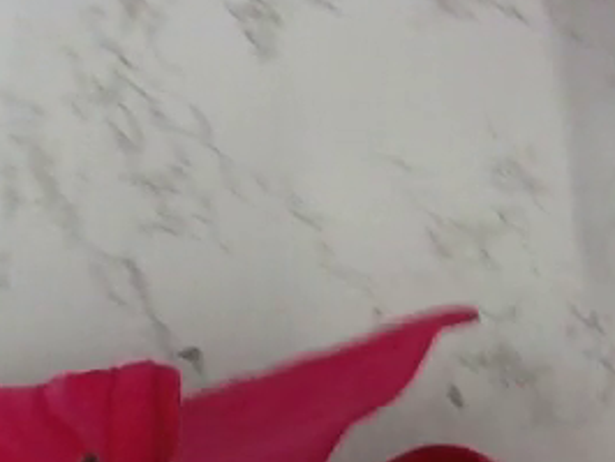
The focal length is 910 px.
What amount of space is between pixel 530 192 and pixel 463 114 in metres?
0.06

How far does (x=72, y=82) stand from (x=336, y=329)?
0.737ft

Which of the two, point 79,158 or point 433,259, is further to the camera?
point 79,158

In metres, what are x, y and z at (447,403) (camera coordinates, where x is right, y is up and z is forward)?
(0.066, -0.083, 0.443)

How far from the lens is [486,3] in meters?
0.55

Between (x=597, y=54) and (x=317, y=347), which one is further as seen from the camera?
(x=597, y=54)

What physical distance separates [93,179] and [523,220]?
23.1 centimetres

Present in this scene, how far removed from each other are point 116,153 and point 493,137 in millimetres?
205

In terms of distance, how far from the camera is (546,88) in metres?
0.52

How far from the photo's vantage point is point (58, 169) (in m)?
0.52

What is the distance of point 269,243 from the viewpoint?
48.7 cm

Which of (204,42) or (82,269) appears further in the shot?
(204,42)

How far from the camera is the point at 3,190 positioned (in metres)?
0.52

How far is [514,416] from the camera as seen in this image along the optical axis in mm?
439

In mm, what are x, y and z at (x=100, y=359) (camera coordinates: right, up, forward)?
(-108, -67, 463)

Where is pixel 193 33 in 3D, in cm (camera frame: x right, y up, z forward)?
(-6.9, 11.7, 55.4)

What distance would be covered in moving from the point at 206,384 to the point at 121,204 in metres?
0.12

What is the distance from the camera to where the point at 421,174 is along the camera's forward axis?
500 millimetres

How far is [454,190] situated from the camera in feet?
1.62

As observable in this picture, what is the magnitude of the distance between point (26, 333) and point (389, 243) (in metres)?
0.20

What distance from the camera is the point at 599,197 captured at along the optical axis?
487 mm
